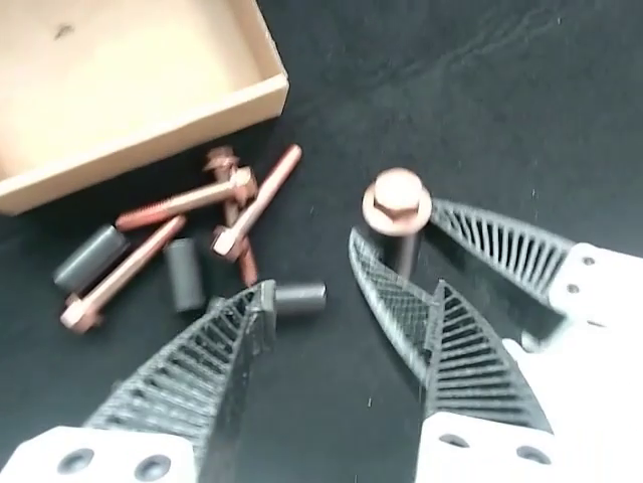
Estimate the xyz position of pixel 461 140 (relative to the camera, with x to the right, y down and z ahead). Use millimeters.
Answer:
(80, -57, 256)

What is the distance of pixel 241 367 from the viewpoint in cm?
10.6

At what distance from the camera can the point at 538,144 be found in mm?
262

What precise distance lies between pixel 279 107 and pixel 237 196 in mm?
51

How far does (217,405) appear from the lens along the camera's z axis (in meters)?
0.088

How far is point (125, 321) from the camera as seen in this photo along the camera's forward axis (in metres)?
0.234

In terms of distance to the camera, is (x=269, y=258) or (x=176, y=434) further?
(x=269, y=258)

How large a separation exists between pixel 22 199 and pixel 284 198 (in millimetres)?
121

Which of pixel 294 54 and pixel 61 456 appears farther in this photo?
pixel 294 54

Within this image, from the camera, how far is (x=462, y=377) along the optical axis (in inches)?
3.67

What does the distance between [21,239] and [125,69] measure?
3.99 inches

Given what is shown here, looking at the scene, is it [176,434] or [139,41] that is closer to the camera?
[176,434]

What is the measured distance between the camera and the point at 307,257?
24.5 cm

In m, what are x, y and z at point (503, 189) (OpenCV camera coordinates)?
(0.104, -0.030, 0.258)

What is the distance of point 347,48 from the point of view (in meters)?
0.253

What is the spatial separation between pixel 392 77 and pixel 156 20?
0.427 ft

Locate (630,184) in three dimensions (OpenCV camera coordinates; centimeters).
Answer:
(18.3, -3.4, 26.8)

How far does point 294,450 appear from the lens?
24.3 cm

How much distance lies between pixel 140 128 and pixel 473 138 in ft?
0.595

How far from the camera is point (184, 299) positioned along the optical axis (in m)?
0.223

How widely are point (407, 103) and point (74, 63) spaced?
0.177m
